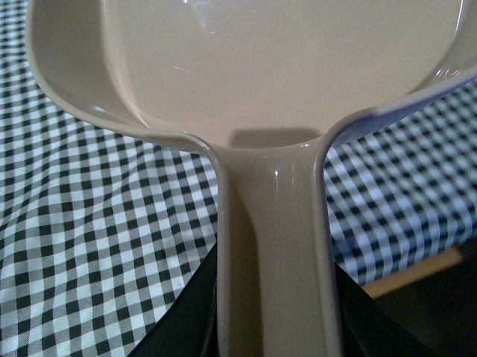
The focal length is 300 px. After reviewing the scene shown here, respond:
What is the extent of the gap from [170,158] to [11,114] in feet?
0.72

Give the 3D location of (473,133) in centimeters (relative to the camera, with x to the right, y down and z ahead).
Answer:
(28.3, -5.9, 35.5)

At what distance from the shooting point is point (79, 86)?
15.8 centimetres

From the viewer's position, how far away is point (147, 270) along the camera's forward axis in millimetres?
272

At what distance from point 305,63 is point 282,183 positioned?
0.10m

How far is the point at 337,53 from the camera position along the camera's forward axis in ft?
0.53

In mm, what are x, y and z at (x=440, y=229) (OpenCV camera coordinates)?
(206, 48, 299)

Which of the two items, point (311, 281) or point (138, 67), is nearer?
point (311, 281)

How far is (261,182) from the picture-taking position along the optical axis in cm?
9.3

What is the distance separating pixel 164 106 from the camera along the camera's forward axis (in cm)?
17.5

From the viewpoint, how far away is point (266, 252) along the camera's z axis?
0.276ft

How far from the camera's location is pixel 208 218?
0.983ft

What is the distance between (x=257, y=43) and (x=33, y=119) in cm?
32.8

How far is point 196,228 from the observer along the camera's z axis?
29.5 cm

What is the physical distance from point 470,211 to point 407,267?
92 mm

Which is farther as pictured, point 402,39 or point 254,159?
point 402,39

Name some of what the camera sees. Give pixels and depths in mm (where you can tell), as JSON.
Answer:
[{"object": "wooden bed rail", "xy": [416, 272]}, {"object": "pale beige dustpan", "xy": [284, 67], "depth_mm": 167}, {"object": "sheet", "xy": [89, 223], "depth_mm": 291}]
